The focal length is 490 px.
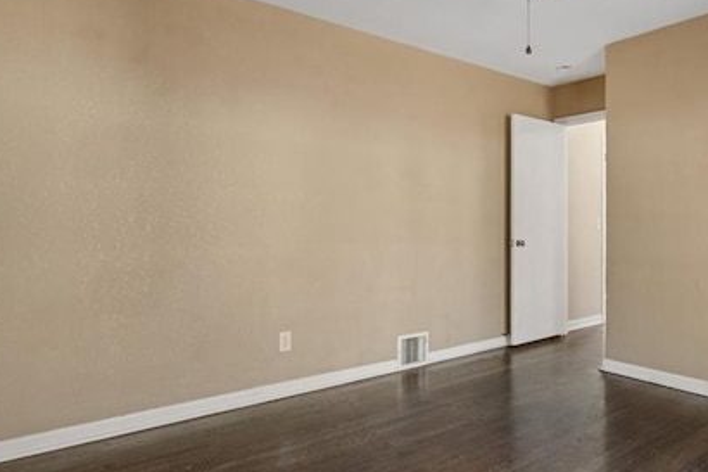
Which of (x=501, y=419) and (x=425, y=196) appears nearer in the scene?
(x=501, y=419)

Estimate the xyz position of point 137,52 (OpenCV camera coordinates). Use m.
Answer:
(-1.19, -1.03, 2.95)

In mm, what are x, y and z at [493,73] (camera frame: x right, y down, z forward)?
(1311, -1518, 4472)

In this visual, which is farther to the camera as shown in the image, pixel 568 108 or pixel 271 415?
pixel 568 108

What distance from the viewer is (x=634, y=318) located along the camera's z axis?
11.6 ft

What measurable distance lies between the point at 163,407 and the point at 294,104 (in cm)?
205

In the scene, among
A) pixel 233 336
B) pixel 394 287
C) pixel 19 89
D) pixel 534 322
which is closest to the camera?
pixel 19 89

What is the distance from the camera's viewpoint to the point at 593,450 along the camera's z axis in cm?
241

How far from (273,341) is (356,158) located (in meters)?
1.43

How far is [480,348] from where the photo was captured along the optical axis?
14.4 ft

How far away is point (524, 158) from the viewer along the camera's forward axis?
4.53m

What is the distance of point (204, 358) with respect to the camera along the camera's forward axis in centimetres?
314

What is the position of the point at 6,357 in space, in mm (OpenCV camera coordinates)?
(-1664, 586, 2658)

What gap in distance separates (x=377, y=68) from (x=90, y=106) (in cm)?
194

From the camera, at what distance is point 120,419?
2908 millimetres

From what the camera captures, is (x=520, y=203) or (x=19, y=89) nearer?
(x=19, y=89)

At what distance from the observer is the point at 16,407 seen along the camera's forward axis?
2.68 metres

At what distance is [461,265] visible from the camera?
4294 mm

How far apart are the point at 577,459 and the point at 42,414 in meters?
2.69

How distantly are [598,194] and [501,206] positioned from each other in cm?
211

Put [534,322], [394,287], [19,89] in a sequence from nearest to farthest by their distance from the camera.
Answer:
[19,89], [394,287], [534,322]

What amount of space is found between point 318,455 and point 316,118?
217 centimetres

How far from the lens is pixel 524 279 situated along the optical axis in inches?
179
